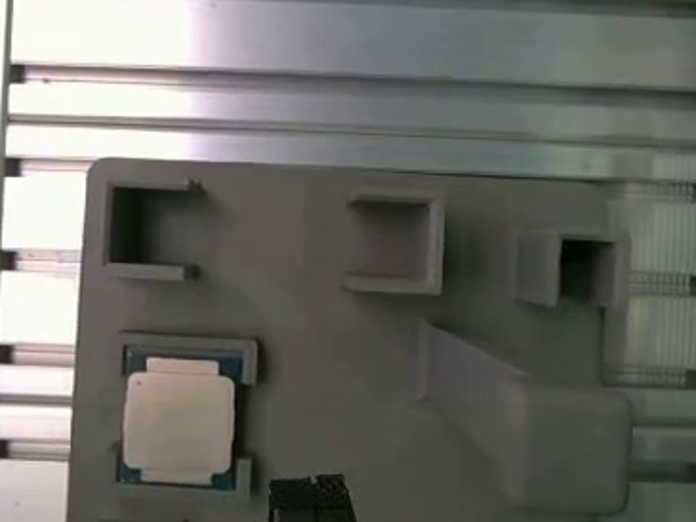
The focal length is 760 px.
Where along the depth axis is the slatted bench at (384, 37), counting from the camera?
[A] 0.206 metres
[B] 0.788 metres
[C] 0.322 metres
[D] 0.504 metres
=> [C] 0.322 metres
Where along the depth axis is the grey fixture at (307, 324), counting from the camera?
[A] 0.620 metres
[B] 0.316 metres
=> [B] 0.316 metres
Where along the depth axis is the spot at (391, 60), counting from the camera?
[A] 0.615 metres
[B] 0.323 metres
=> [B] 0.323 metres
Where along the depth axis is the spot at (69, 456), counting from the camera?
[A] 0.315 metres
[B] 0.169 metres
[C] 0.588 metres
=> [A] 0.315 metres
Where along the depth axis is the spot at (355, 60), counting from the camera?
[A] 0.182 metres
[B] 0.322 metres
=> [B] 0.322 metres
